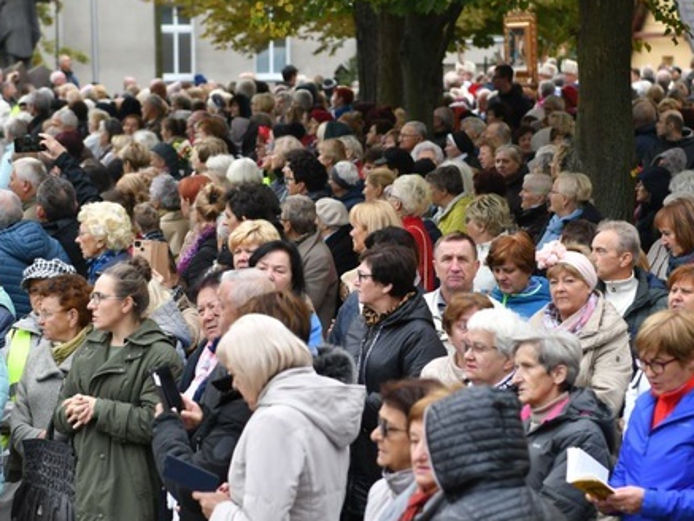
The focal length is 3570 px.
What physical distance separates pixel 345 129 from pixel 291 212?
15.2 meters

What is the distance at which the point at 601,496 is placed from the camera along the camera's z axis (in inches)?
491

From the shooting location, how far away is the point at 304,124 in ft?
136

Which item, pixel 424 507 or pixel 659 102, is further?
pixel 659 102

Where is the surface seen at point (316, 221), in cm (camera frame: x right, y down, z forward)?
(-18, -23, 2139)

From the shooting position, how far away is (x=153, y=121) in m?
42.1

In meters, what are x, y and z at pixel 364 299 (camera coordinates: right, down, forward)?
(0.08, 0.17, 15.71)

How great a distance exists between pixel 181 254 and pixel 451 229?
2.43 meters

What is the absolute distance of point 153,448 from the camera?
1391cm

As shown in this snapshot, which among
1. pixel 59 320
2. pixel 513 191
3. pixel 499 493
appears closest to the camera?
pixel 499 493

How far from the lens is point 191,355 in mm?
16442

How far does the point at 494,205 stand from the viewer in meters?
20.9

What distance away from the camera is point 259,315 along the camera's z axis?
492 inches

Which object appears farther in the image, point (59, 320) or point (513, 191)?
point (513, 191)

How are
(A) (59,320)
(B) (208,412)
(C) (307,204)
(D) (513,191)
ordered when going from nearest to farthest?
1. (B) (208,412)
2. (A) (59,320)
3. (C) (307,204)
4. (D) (513,191)

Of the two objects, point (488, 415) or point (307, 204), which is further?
point (307, 204)

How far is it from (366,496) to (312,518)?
8.77 feet

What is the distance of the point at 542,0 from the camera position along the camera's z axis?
54.8 meters

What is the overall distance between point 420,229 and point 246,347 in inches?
415

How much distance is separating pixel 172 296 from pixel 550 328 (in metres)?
3.95

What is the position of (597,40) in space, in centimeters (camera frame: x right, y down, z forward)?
(189, -166, 2691)

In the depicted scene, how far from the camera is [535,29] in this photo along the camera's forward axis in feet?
193

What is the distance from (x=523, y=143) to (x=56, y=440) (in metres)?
21.1
